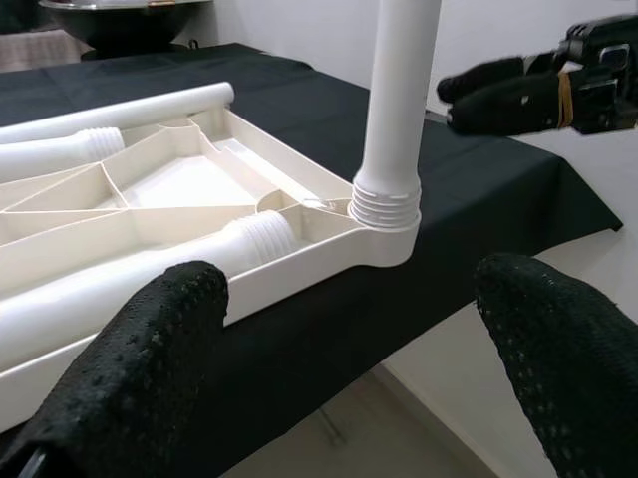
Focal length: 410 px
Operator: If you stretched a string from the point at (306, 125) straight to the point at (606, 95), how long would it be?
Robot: 39 centimeters.
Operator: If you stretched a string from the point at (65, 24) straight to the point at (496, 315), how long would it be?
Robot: 114 centimeters.
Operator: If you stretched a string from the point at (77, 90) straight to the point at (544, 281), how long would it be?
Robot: 79 centimeters.
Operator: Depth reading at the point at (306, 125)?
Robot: 54 centimeters.
